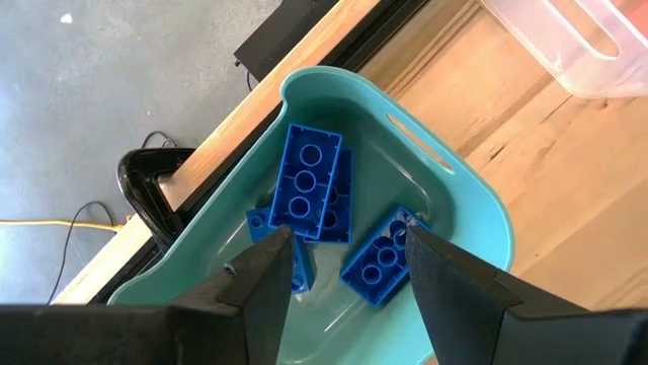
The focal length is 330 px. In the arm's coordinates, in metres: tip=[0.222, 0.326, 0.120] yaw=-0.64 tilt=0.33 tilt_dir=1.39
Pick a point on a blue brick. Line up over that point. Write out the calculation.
Blue brick: pixel (336, 227)
Where the gripper would land: (368, 202)
Gap right in the picture: about -0.021 m
Gap up in the picture: about -0.014 m
Picture right, in the arm's axes = (cos(yaw), sin(yaw)) = (cos(-0.64), sin(-0.64)) = (0.802, -0.597)
Picture up, in the arm's axes = (-sin(yaw), cos(yaw)) = (0.597, 0.802)
Move = gap right * picture right + gap up * picture up = -0.021 * (0.802, -0.597) + (-0.014) * (0.597, 0.802) = (-0.025, 0.001) m
Target = tip + move = (0.222, 0.326) + (-0.025, 0.001) = (0.197, 0.327) m
Length of the move = sqrt((-0.025)^2 + 0.001^2) = 0.025 m
Lined up before the move (within 0.02 m)? 0.025 >= 0.02, so no
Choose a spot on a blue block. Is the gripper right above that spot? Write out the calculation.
Blue block: pixel (311, 150)
Where the gripper would land: (368, 202)
Gap right in the picture: about -0.033 m
Gap up in the picture: about 0.036 m
Picture right, in the arm's axes = (cos(yaw), sin(yaw)) = (cos(-0.64), sin(-0.64)) = (0.802, -0.597)
Picture up, in the arm's axes = (-sin(yaw), cos(yaw)) = (0.597, 0.802)
Move = gap right * picture right + gap up * picture up = -0.033 * (0.802, -0.597) + 0.036 * (0.597, 0.802) = (-0.005, 0.049) m
Target = tip + move = (0.222, 0.326) + (-0.005, 0.049) = (0.217, 0.375) m
Length of the move = sqrt((-0.005)^2 + 0.049^2) = 0.049 m
Lined up (within 0.02 m)? 0.049 >= 0.02, so no
